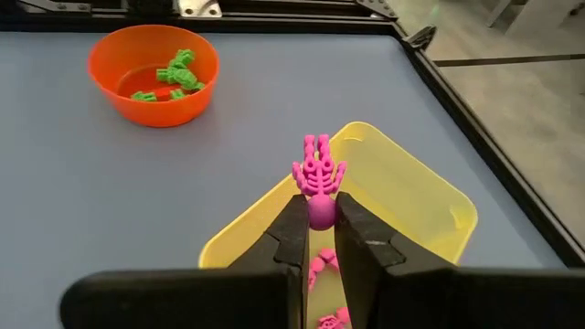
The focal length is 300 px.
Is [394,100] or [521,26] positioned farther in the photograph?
[521,26]

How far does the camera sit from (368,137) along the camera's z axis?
0.27 meters

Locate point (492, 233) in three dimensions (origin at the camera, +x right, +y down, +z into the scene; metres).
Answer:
(0.205, 0.070, 0.303)

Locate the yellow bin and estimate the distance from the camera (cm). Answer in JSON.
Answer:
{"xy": [401, 197], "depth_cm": 27.4}

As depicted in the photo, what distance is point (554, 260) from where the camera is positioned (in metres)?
0.30

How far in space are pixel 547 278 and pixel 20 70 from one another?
425mm

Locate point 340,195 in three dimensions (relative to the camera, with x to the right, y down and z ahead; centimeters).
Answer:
(1.7, 1.1, 10.6)

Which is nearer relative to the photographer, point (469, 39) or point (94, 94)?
point (94, 94)

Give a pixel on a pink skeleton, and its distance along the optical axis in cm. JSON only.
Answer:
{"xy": [319, 174], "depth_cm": 11.2}

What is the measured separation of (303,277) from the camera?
0.07 metres

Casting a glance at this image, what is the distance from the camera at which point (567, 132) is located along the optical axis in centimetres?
188.9

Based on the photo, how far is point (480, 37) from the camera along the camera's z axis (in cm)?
247.5

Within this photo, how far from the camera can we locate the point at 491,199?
0.33 m

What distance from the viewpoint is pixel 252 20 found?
410 mm

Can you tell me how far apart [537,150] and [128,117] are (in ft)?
7.03

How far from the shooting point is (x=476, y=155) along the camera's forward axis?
36.8 cm

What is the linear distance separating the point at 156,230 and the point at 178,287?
228 mm

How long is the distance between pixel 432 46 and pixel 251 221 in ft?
8.15

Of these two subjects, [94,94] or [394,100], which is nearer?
[94,94]
